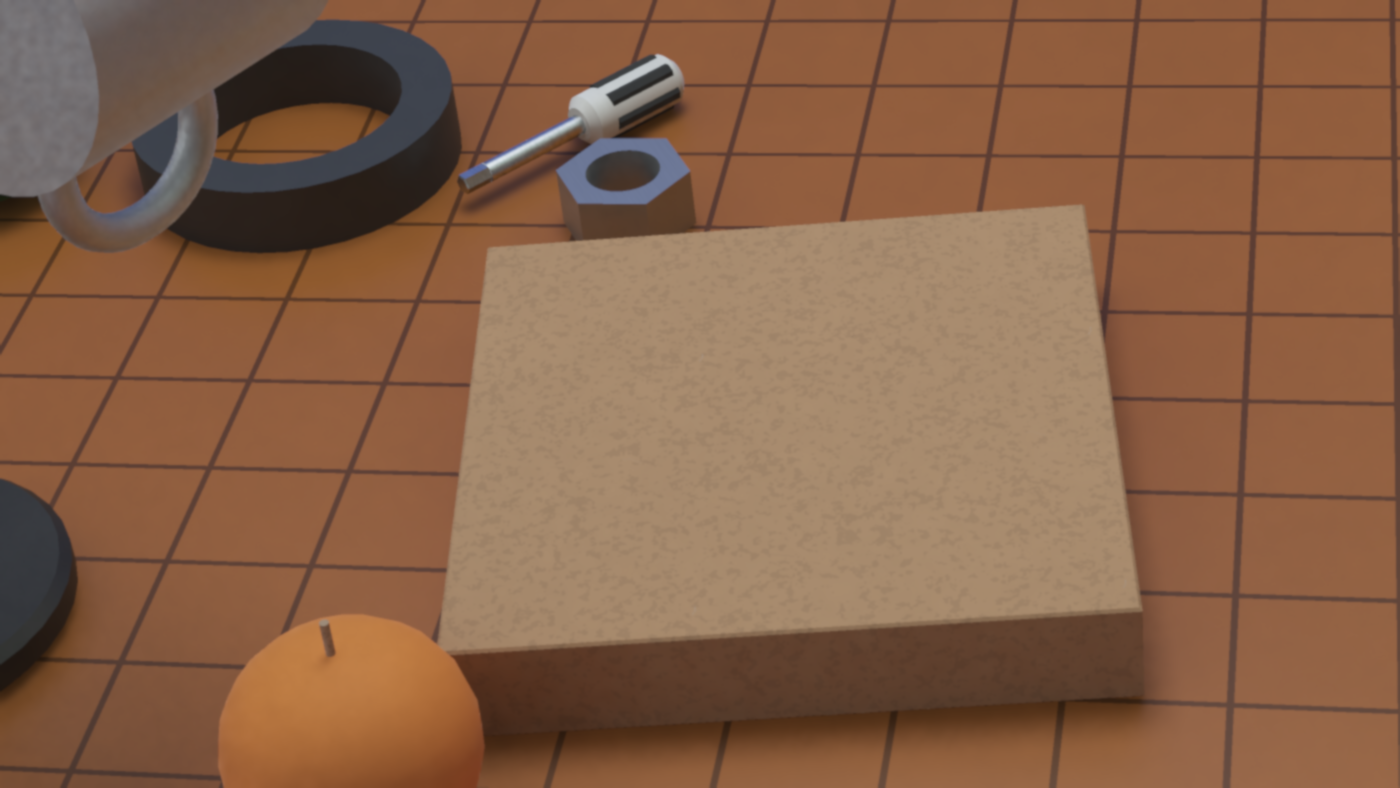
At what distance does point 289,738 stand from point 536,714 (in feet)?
0.29

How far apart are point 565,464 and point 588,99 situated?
215 mm

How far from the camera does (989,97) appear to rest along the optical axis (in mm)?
1075

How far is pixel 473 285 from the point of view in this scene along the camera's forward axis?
3.332 feet

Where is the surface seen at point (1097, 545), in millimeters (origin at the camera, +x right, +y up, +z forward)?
(105, -40, 835)

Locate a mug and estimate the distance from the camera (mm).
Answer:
(120,91), 715 mm

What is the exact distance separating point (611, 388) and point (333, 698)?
17.1 cm

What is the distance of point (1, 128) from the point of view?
0.73m

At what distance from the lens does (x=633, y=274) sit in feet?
3.14

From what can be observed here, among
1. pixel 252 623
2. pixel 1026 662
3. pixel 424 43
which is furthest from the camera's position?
pixel 424 43

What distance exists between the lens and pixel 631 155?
1.03 m

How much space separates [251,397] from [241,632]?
0.367 ft

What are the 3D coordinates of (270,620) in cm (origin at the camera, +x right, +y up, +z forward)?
(-12.1, -6.4, 89.2)

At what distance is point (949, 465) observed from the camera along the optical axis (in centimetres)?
86.8

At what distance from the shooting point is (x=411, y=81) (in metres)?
1.07

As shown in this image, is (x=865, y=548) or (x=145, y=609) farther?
(x=145, y=609)

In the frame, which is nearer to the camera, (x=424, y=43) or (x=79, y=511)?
(x=79, y=511)

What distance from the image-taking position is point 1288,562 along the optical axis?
2.849 ft
